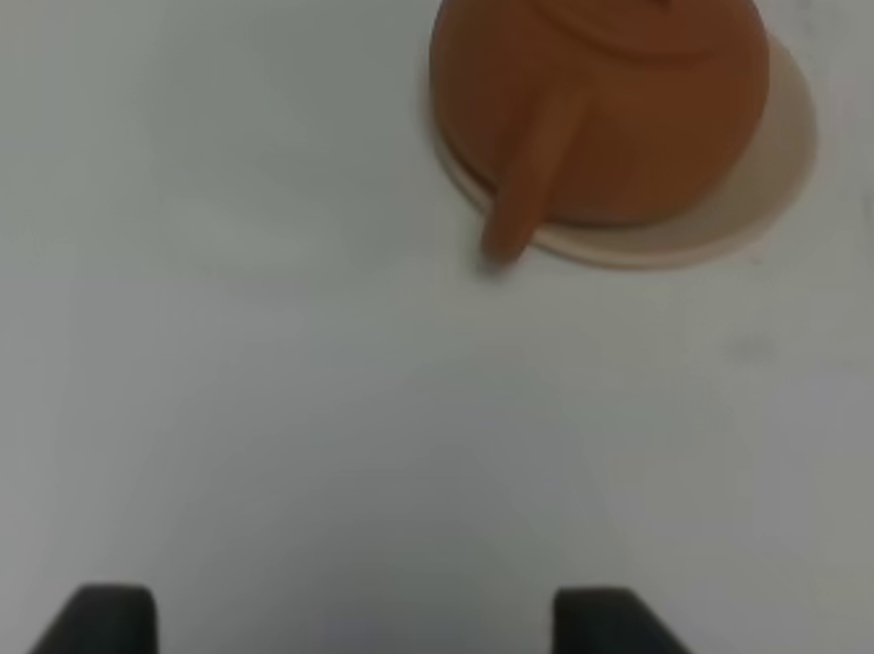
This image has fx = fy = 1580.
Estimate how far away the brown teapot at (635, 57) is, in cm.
40.2
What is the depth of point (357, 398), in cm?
40.3
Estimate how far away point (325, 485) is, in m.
0.387
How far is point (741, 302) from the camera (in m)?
0.429
